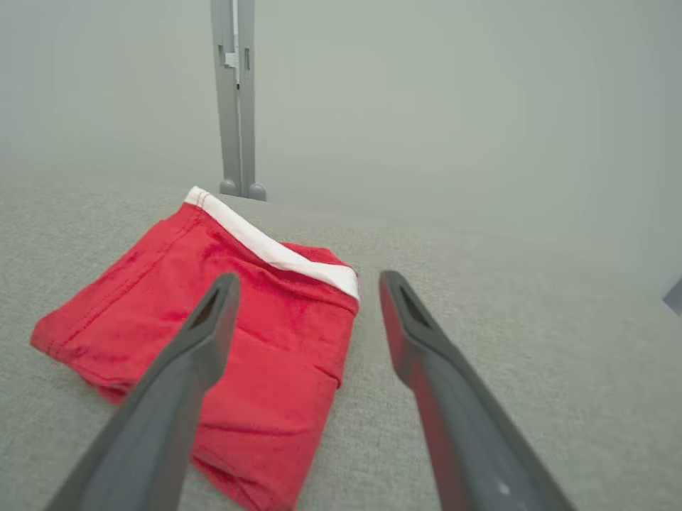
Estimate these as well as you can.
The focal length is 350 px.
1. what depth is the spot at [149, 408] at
approx. 6 cm
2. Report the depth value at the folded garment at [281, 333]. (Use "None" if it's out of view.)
approx. 21 cm
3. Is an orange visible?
no
